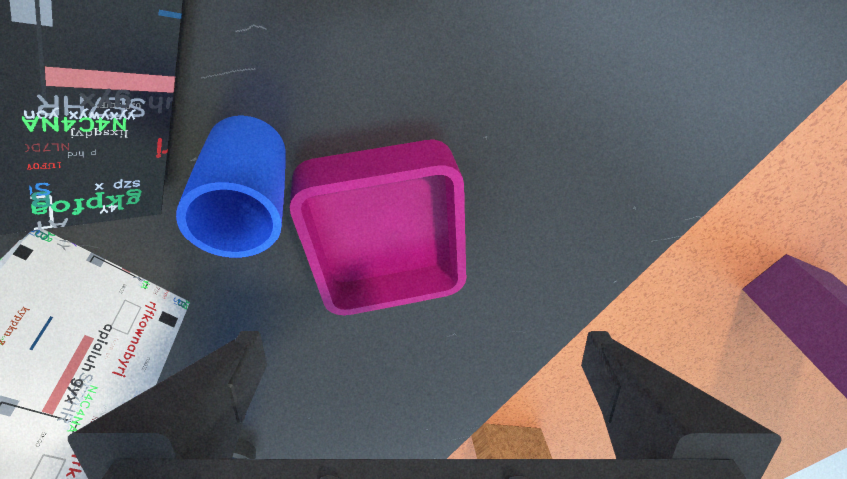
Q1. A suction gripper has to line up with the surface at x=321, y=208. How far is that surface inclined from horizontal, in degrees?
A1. 0

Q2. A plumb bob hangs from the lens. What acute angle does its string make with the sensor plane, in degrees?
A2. 47

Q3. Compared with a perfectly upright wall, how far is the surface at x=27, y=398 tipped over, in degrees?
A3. 13

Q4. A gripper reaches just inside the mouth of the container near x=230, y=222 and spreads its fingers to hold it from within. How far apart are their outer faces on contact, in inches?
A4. 1.5

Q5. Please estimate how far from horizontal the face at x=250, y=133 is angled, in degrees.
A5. 88

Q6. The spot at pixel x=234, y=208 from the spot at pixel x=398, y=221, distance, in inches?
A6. 4.4

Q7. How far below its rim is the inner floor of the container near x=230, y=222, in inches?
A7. 2.5

